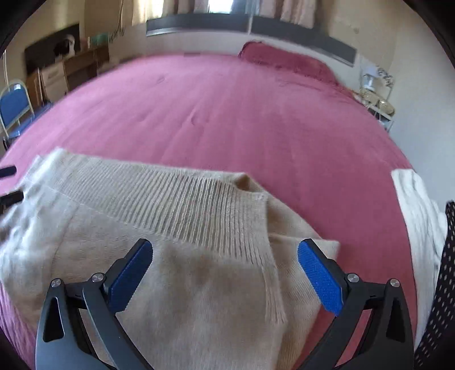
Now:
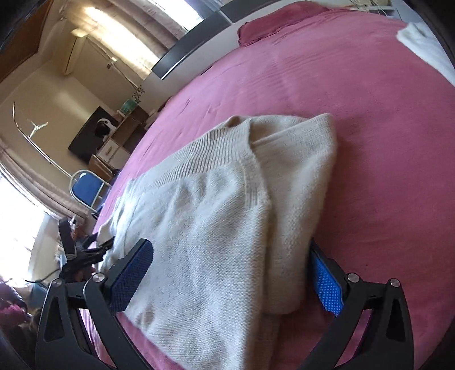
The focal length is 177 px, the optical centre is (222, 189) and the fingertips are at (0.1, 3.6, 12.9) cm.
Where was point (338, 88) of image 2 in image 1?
[344, 205]
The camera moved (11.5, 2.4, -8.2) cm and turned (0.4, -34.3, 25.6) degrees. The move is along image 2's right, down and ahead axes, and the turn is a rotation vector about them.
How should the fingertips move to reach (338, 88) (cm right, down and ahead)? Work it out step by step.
In image 1: (344, 205)
Lens distortion: too large to triangulate
Depth by eye ≈ 16.1 cm
Right of the camera ≈ 14.8 cm
Down from the camera ≈ -12.9 cm
From the fingertips = (right, down, depth) − fingertips = (14.8, -12.9, 16.1) − (0.1, 3.6, 12.9) = (14.7, -16.5, 3.2) cm
Would the fingertips close on that exact spot? no
